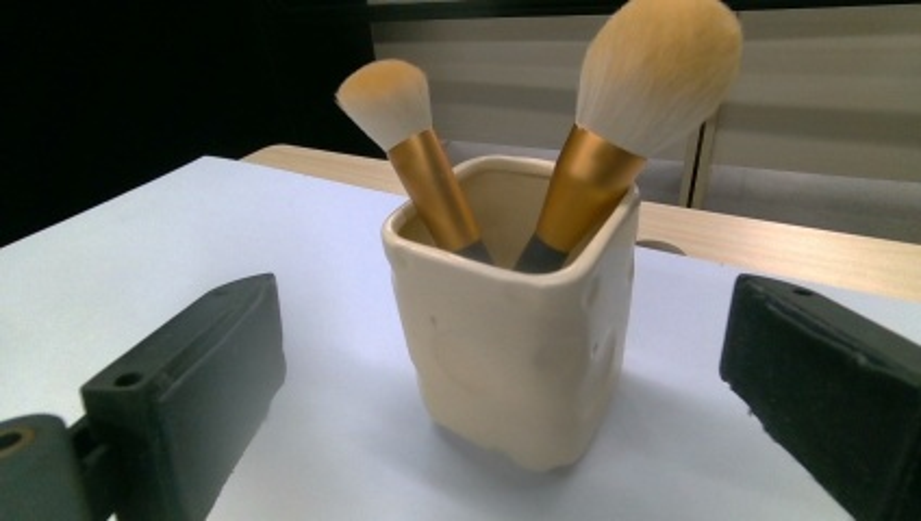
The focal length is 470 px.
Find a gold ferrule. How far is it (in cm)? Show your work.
Position in the image: (596, 168)
Edge pixels: (556, 249), (609, 144)
Size in the image = √((609 − 556)² + (249 − 144)²) = 118 px
Actual size ≈ 4.3 cm
Depth = focal length × actual size / size in the image = 470 × 4.3 / 118 = 17.1 cm
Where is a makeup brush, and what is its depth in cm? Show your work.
Position in the image: (381, 96)
Edge pixels: (365, 67), (479, 229)
Size in the image = √((479 − 365)² + (229 − 67)²) = 198 px
Actual size ≈ 7.4 cm
Depth = focal length × actual size / size in the image = 470 × 7.4 / 198 = 17.6 cm
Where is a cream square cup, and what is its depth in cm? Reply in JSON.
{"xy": [515, 335], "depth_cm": 15.5}
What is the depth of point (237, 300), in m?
0.080
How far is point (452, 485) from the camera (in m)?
0.205
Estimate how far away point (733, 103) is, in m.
1.219
